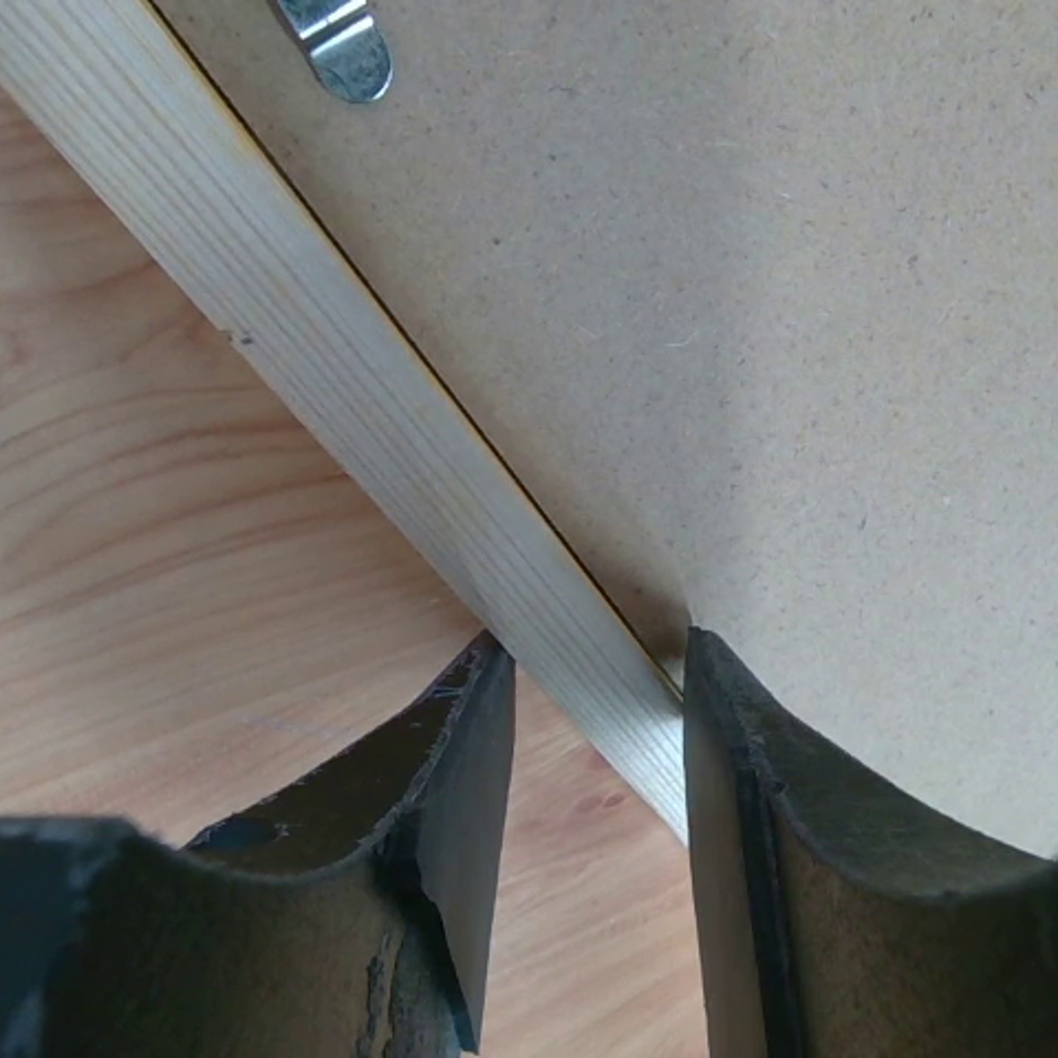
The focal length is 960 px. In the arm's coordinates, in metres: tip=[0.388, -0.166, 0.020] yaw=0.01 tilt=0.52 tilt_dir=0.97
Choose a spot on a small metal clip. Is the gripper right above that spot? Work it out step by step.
Small metal clip: at (364, 67)
Where the gripper would land: (596, 648)
Offset right in the picture ≈ -0.028 m
Offset up in the picture ≈ 0.081 m
Picture right, in the arm's axes = (cos(yaw), sin(yaw)) = (cos(0.01), sin(0.01)) = (1.000, 0.010)
Picture up, in the arm's axes = (-sin(yaw), cos(yaw)) = (-0.010, 1.000)
Move = offset right * picture right + offset up * picture up = -0.028 * (1.000, 0.010) + 0.081 * (-0.010, 1.000) = (-0.029, 0.081) m
Goal = tip + move = (0.388, -0.166) + (-0.029, 0.081) = (0.359, -0.085) m
Length of the move = sqrt((-0.029)^2 + 0.081^2) = 0.086 m
Lined up (within 0.02 m)? 0.086 >= 0.02, so no
